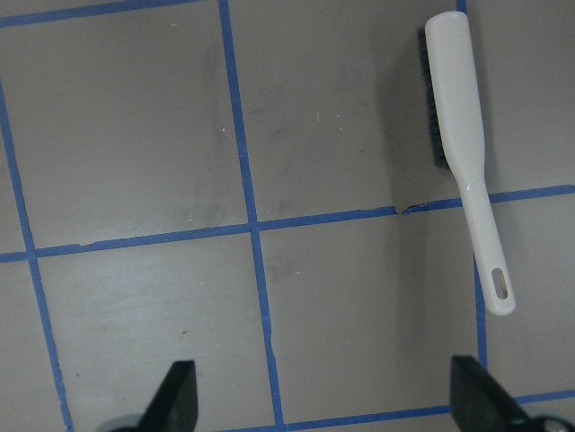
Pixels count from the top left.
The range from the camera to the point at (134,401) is 481 mm.
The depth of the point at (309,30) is 419 mm.
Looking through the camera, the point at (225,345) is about 470 mm away.
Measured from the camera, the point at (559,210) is 446 mm away.
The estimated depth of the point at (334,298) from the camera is 462 mm.
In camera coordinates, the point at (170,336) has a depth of 468 mm.
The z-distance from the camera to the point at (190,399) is 138 mm.
